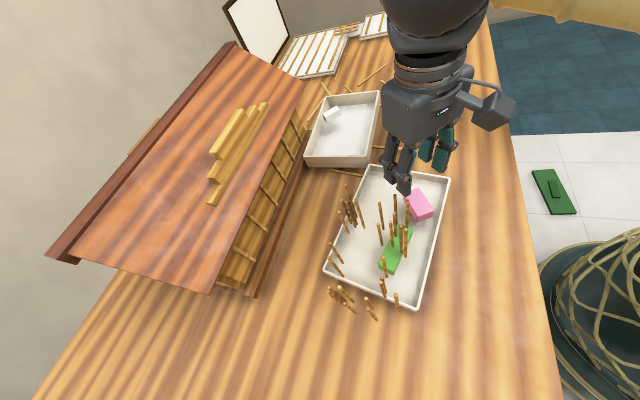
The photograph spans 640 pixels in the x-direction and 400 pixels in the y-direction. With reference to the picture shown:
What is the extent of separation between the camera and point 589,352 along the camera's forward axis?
0.644 meters

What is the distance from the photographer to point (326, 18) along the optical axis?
2.289 meters

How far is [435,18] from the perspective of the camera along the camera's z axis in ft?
0.544

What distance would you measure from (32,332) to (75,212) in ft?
1.980

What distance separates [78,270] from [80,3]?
143.7cm

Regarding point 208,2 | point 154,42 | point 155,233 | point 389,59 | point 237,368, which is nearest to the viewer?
point 155,233

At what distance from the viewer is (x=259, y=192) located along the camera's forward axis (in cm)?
51.1

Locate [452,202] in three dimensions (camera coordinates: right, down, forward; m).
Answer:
(0.285, 0.005, 0.494)

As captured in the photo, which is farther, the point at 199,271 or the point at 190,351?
the point at 190,351

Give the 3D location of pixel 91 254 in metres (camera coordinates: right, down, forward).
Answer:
(-0.318, 0.076, 0.319)

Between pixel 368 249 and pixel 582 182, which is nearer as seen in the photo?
pixel 368 249

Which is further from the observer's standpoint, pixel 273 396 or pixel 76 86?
pixel 76 86

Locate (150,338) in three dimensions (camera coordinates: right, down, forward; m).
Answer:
(-0.391, 0.320, 0.529)

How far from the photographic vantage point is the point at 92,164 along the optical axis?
130.3 centimetres

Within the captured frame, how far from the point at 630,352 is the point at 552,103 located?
4.538 feet

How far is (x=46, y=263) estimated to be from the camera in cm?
116.1

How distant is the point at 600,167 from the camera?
113.5 cm

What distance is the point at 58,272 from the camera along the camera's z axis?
120.3 cm

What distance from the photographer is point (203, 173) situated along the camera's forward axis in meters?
0.418

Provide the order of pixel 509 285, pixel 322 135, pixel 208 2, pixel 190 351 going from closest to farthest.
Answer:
1. pixel 509 285
2. pixel 190 351
3. pixel 322 135
4. pixel 208 2

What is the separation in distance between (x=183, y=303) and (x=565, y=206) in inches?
62.23

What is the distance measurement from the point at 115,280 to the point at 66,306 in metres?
1.033

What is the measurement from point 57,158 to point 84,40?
65.7 cm
